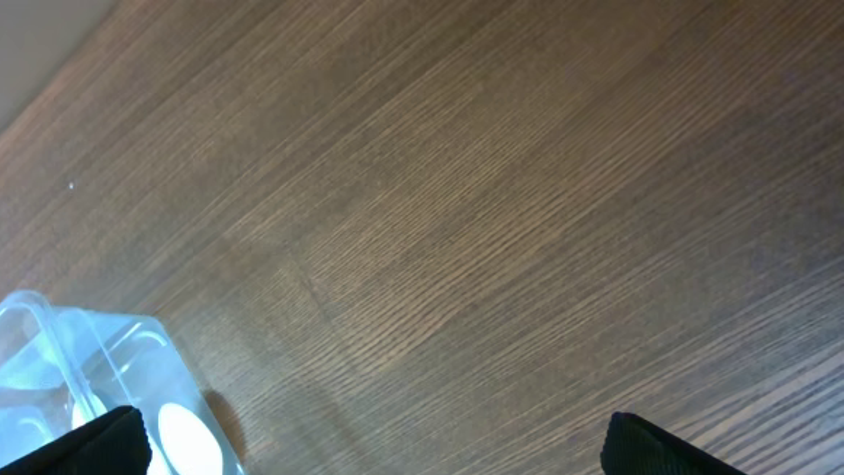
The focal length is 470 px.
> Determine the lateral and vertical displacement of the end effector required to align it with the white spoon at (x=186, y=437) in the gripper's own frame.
The in-plane displacement from the gripper axis to the white spoon at (x=186, y=437) amounts to 125 mm to the left and 165 mm down.
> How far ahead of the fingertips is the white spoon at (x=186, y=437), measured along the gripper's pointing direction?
The along-axis distance from the fingertips to the white spoon at (x=186, y=437) works out to 160 mm.
